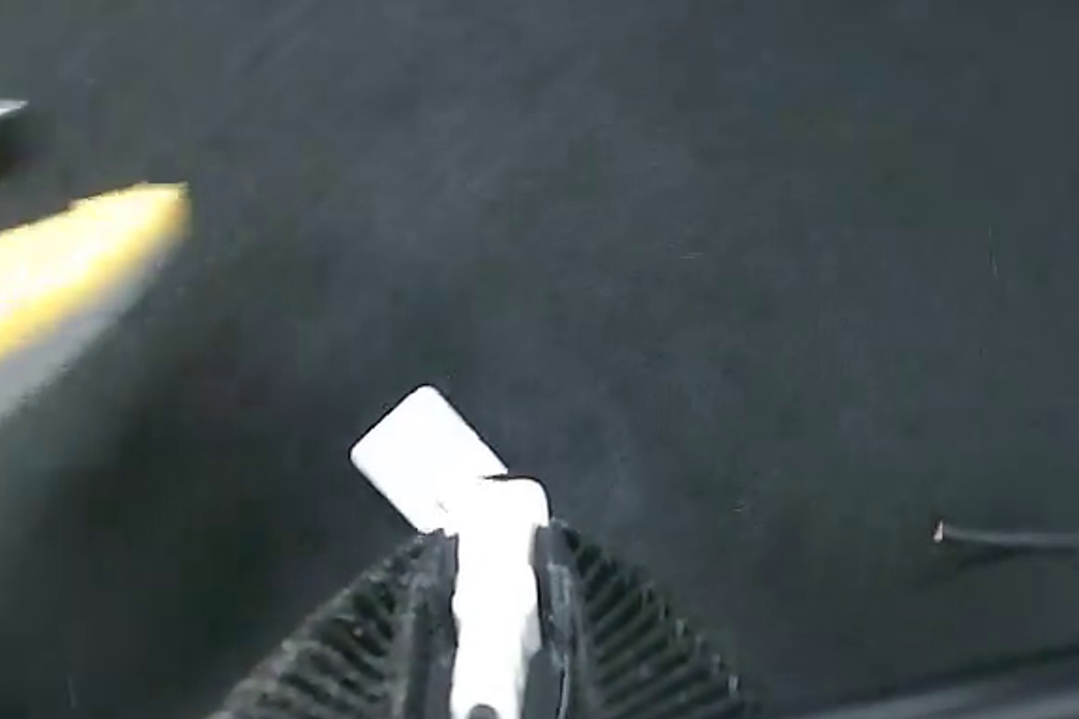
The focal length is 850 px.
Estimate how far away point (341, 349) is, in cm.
26.3
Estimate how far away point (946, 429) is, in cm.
28.1
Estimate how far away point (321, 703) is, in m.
0.09
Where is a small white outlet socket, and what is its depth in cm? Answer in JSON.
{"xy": [414, 450], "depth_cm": 25.4}
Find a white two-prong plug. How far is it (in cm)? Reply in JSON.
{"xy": [495, 598], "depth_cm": 12.2}
